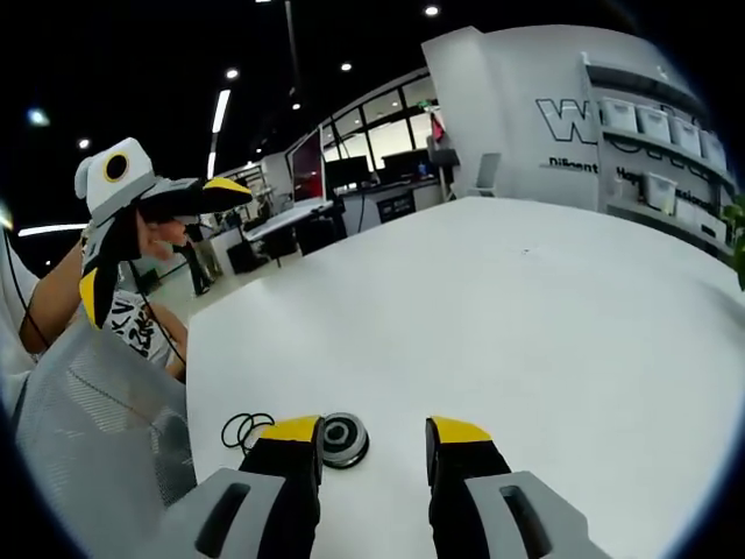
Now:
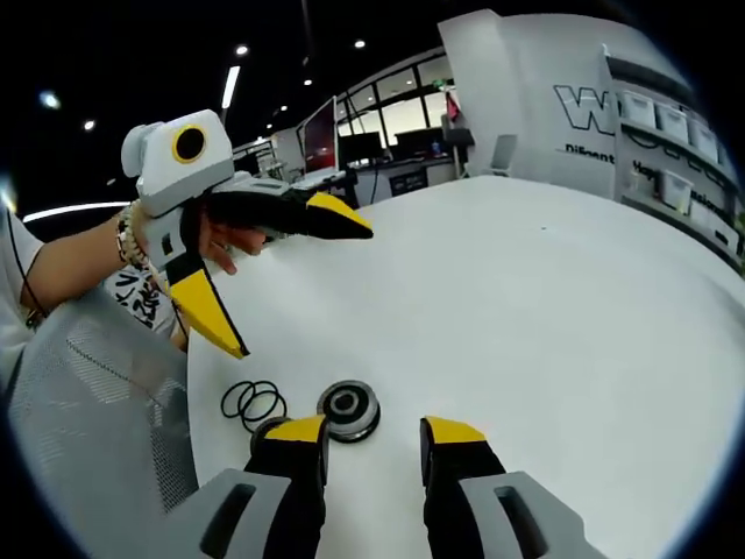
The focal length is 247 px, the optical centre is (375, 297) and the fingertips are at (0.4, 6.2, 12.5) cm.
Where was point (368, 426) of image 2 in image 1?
[358, 452]
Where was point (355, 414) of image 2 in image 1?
[346, 443]
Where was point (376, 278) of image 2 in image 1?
[364, 308]
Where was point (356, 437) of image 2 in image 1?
[348, 463]
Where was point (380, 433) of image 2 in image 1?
[370, 459]
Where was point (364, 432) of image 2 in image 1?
[356, 458]
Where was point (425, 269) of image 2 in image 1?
[412, 297]
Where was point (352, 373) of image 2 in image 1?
[340, 400]
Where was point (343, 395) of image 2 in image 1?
[335, 426]
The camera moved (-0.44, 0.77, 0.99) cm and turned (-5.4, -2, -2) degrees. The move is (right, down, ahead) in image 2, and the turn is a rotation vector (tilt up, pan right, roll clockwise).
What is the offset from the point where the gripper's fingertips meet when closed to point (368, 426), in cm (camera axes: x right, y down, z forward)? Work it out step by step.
Match in image 1: (358, 452)
Lens distortion: too large to triangulate
Estimated depth: about 14.3 cm
Right of the camera: about -0.5 cm
Down from the camera: about 8.2 cm
From the fingertips = (right, down, depth) - fingertips = (-0.5, 8.2, 14.3) - (0.4, 6.2, 12.5) = (-0.9, 2.0, 1.8) cm
Between the fingers? no
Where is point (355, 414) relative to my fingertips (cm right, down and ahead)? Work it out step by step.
Match in image 1: (346, 443)
Lens distortion: too large to triangulate
Estimated depth: about 14.4 cm
Right of the camera: about -1.3 cm
Down from the camera: about 7.4 cm
From the fingertips = (right, down, depth) - fingertips = (-1.3, 7.4, 14.4) - (0.4, 6.2, 12.5) = (-1.7, 1.2, 1.9) cm
Between the fingers? no
